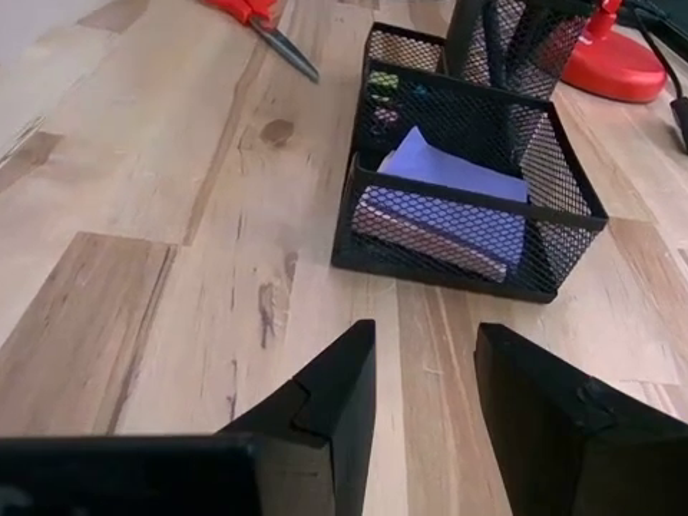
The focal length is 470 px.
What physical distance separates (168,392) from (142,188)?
0.11 m

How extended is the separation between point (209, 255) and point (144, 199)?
0.05 metres

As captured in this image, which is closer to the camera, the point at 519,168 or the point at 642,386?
the point at 642,386

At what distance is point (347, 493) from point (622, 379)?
16.6cm

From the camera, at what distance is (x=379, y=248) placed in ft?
0.67

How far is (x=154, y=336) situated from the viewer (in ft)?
0.56

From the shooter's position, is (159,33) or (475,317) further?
(159,33)

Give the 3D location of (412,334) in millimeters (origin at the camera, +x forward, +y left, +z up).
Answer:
(186, -28, -31)

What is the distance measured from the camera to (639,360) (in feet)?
0.64

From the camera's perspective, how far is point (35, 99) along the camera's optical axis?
0.26 meters

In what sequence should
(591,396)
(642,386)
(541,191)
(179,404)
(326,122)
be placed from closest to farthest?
(591,396) → (179,404) → (642,386) → (541,191) → (326,122)

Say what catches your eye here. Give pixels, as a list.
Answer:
- organizer (457, 178)

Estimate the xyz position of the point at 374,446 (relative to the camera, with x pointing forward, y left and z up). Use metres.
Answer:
(0.151, -0.010, -0.062)

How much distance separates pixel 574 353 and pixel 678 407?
0.152 feet

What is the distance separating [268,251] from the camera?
206 millimetres

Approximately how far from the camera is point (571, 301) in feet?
0.70

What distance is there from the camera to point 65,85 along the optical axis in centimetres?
27.3

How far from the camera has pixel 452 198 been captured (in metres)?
0.17
